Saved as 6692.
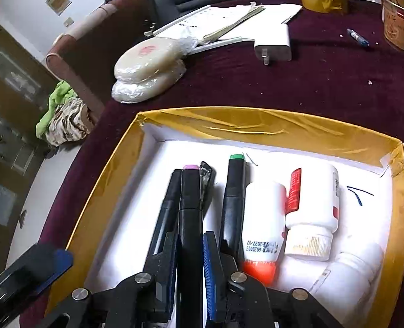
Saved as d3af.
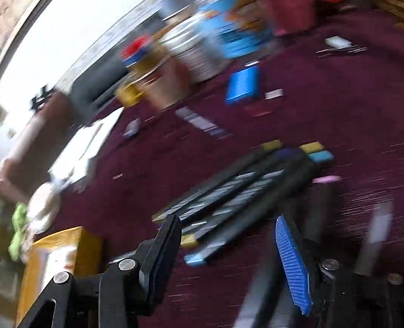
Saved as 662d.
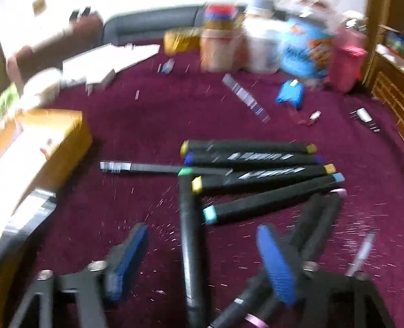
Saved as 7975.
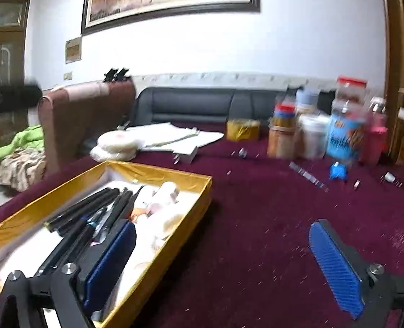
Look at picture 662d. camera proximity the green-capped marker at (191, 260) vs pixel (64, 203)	the green-capped marker at (191, 260)
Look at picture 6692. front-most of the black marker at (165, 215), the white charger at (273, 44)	the black marker
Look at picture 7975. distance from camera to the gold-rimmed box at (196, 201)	28.9 cm
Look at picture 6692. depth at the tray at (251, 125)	15.0 cm
